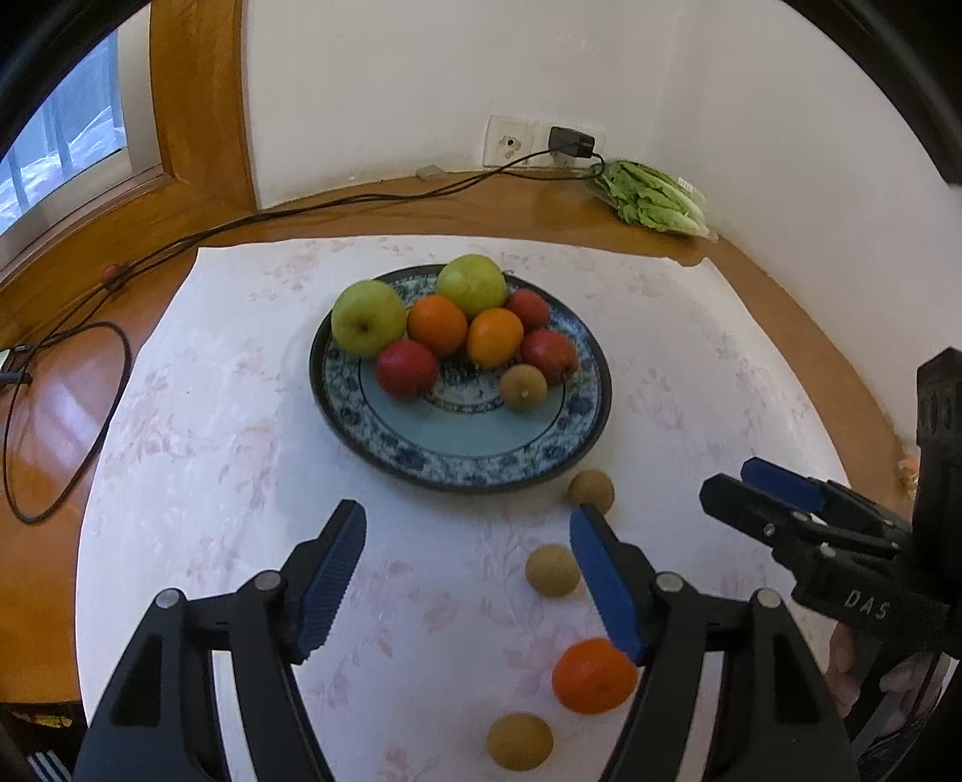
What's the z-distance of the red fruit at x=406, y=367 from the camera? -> 18.1 cm.
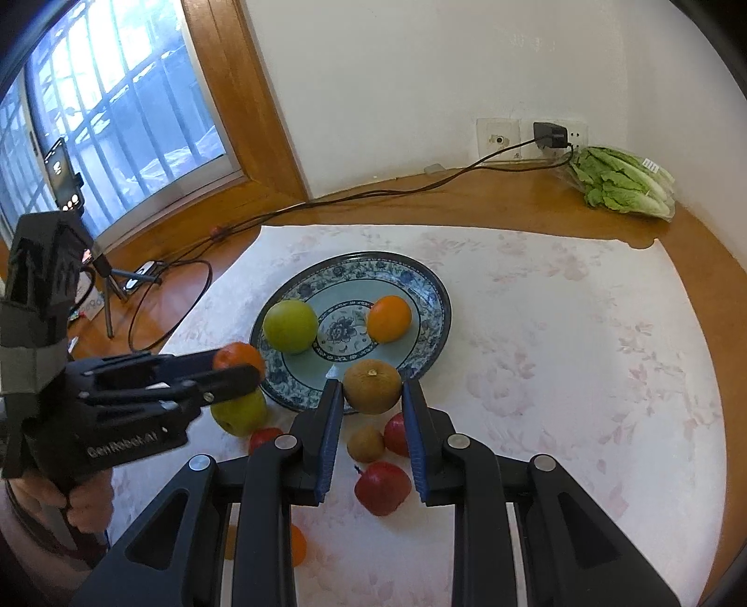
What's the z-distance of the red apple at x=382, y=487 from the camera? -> 13.5 cm.
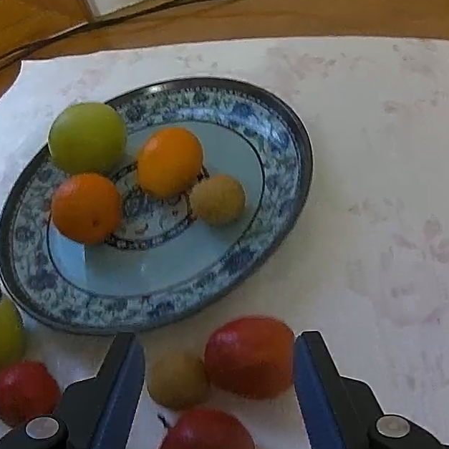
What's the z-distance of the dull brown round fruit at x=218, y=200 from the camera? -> 19.5 cm.
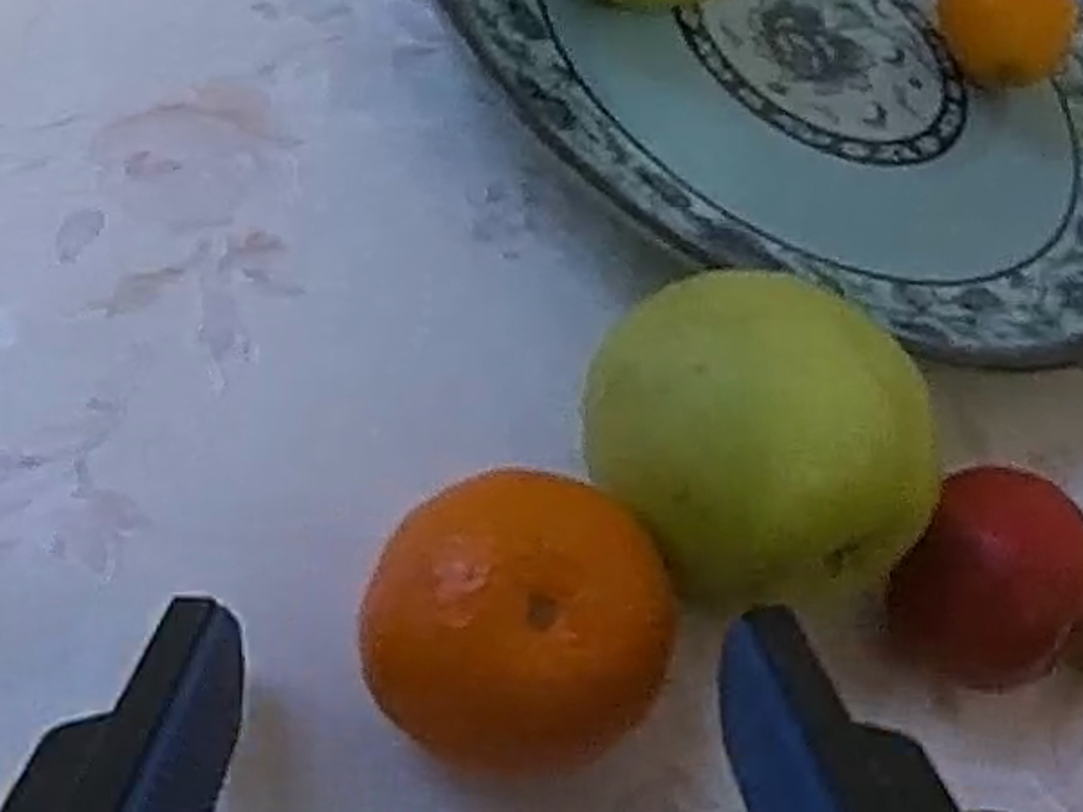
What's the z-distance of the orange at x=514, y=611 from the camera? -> 11.4 cm.
